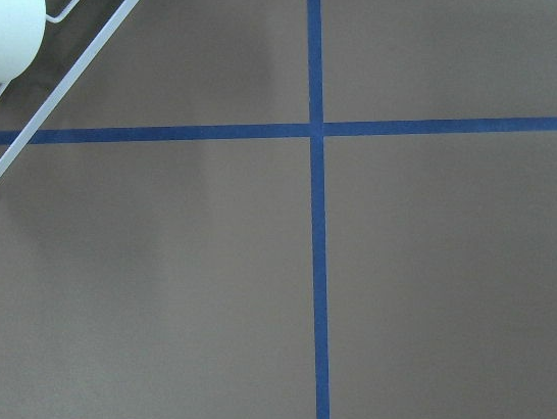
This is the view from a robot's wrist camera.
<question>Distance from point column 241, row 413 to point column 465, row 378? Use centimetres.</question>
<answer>Roughly 17.0 centimetres.</answer>
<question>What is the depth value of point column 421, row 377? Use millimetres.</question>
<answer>That's 352 millimetres.</answer>
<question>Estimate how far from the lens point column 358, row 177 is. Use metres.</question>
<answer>I'd estimate 0.345 metres.</answer>
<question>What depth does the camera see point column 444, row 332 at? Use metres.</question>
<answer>That's 0.351 metres.</answer>
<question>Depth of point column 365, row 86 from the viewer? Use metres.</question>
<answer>0.342 metres or so.</answer>
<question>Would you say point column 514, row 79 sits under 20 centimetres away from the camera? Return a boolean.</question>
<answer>false</answer>
